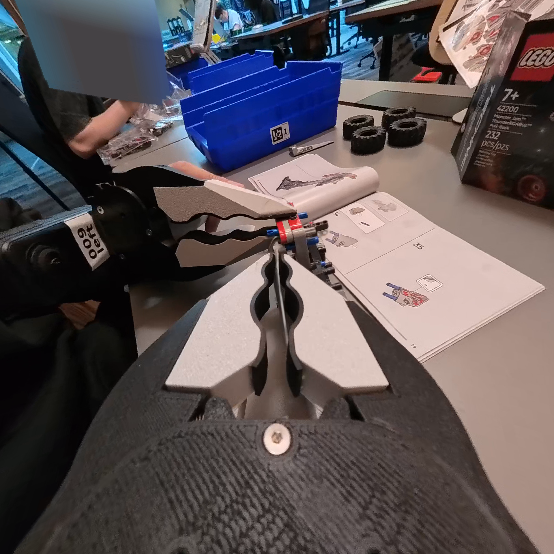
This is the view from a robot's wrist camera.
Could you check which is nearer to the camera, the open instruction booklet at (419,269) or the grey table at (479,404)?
The grey table.
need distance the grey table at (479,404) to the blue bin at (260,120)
48.1 centimeters.
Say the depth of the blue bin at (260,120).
41.9 centimeters.
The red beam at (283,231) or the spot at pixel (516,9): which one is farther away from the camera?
The spot at pixel (516,9).
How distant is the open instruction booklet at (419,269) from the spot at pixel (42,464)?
33.8 centimeters.
